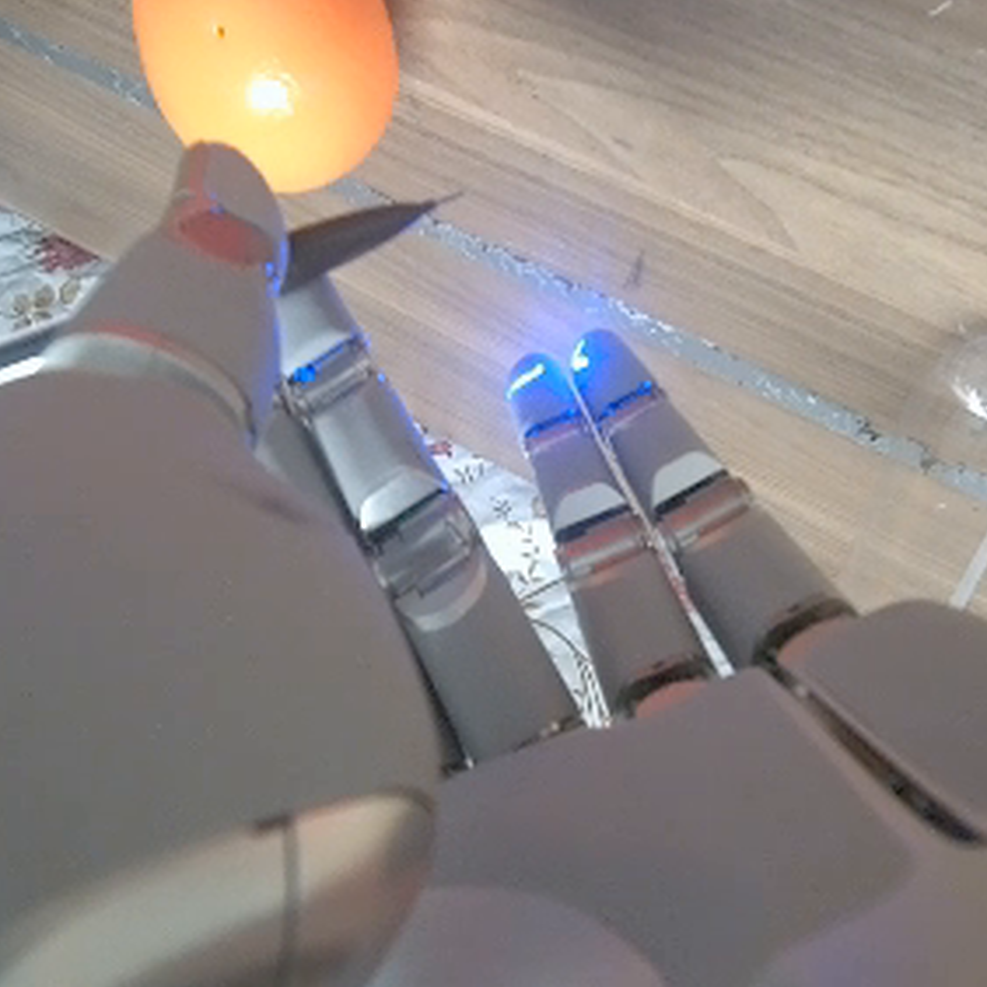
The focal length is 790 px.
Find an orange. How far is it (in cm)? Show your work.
Location: (264, 22)
Opposite edges: (141, 45), (393, 45)
Size in the image = 393 − 141 = 252 px
Actual size ≈ 7.0 cm
Depth = focal length × actual size / size in the image = 790 × 7.0 / 252 = 21.9 cm
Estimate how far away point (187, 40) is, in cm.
21.3
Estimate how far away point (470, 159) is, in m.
0.302
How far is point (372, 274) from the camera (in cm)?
43.2
